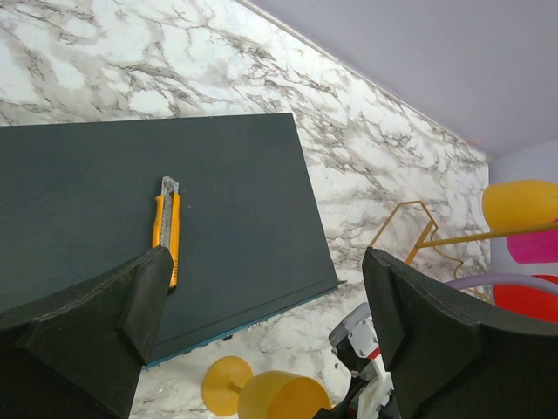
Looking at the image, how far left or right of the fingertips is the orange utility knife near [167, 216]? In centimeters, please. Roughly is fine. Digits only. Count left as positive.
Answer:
+13
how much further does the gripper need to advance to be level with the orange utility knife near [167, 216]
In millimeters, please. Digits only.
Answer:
178
